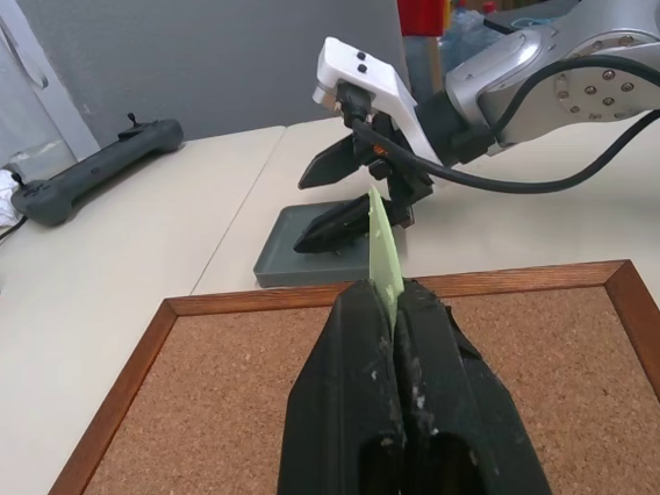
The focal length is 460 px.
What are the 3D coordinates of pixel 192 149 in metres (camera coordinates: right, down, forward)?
(-0.190, -0.136, 0.642)

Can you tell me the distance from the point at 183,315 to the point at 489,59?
9.88 inches

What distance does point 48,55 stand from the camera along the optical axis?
84.5 centimetres

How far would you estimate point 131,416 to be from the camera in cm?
24.8

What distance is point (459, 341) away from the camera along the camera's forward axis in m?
0.073

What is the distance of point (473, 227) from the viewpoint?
0.325 metres

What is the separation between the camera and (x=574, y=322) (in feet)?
0.738

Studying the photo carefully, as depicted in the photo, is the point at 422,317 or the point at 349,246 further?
the point at 349,246

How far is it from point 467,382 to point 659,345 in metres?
0.187

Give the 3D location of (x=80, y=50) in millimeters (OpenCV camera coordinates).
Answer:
(-448, -355, 835)

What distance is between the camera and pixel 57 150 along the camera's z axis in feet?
2.082

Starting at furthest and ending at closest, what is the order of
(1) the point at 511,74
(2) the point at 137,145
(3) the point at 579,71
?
(2) the point at 137,145 → (1) the point at 511,74 → (3) the point at 579,71

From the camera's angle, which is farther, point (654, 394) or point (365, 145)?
point (365, 145)

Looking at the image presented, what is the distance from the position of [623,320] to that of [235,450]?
7.80 inches

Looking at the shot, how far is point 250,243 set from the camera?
15.43 inches

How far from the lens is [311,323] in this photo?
272mm

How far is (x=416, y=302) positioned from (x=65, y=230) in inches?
21.36

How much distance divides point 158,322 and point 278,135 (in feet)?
1.165

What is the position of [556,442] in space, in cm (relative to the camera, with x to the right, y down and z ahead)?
(9.1, 7.8, 18.0)

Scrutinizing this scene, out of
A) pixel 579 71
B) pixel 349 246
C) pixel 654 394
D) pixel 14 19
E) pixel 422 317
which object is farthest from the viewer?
pixel 14 19

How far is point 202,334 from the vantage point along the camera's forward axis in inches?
11.36

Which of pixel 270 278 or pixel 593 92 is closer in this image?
pixel 593 92

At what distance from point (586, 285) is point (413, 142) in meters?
0.128
